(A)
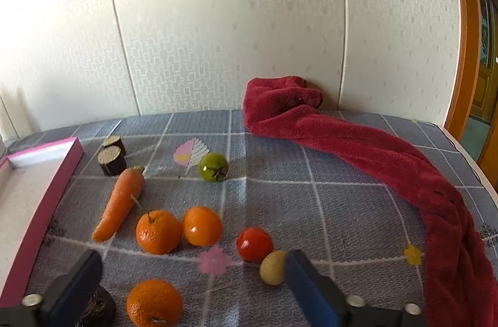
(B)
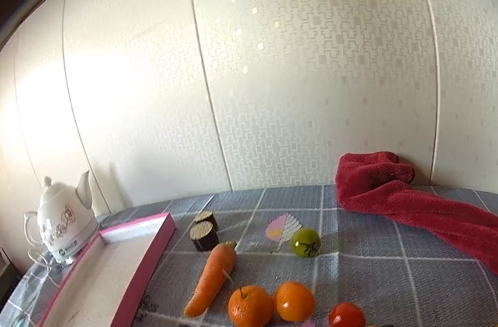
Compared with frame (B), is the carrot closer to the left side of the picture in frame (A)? yes
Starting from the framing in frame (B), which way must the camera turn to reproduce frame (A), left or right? right
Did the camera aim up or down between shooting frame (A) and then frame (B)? up
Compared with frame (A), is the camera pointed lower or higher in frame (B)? higher
